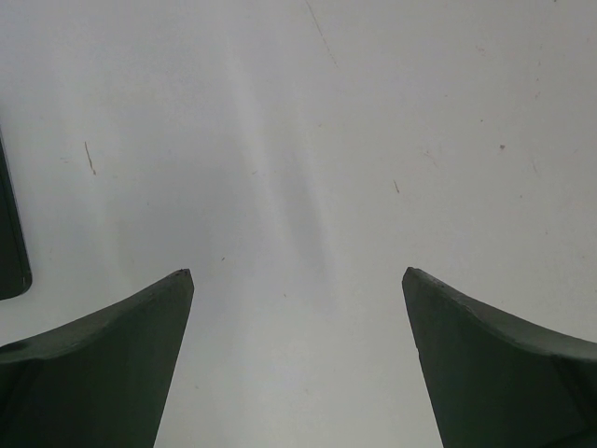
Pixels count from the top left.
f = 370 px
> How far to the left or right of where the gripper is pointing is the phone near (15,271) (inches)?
Relative to the jaws, the side-to-side position of the phone near (15,271) is 8.0in left.
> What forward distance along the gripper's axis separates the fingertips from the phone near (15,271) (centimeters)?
Projected onto the approach axis, the distance from the fingertips to the phone near (15,271) comes to 6.0cm.
